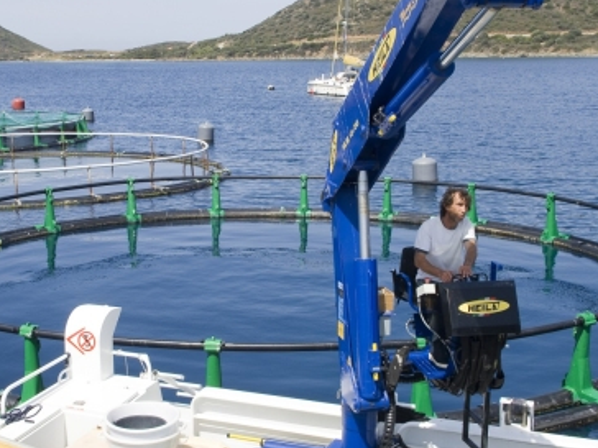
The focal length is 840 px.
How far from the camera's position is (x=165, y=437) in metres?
6.51

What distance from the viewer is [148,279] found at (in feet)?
60.7

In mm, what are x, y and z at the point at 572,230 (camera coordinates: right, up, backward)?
(8251, -187, -26056)

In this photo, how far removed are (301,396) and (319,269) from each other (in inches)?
279

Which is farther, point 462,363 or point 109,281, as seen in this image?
point 109,281

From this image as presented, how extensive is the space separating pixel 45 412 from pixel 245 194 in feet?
84.6

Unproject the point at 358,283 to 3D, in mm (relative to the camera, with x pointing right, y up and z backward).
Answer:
(453, -449, -6453)

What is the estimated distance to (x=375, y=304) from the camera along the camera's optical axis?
6.42 metres

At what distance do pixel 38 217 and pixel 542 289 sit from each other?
1489 centimetres

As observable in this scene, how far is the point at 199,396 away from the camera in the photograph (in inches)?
318

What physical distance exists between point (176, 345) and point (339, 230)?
352 centimetres

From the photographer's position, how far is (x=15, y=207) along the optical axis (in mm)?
25212

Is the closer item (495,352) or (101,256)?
(495,352)

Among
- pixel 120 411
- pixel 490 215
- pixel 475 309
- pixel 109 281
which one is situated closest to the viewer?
pixel 475 309

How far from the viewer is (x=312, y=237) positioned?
2257 cm

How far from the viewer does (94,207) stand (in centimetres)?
2638

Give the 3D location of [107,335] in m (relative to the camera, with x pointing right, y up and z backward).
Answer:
(-1.95, -1.14, -8.49)

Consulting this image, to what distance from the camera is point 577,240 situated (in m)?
20.5

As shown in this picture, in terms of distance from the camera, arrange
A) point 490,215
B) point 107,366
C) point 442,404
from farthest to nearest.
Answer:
point 490,215 → point 442,404 → point 107,366

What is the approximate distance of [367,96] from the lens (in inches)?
242

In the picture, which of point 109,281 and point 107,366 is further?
point 109,281

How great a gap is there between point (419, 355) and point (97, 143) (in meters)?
48.2

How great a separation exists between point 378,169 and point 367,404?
180cm
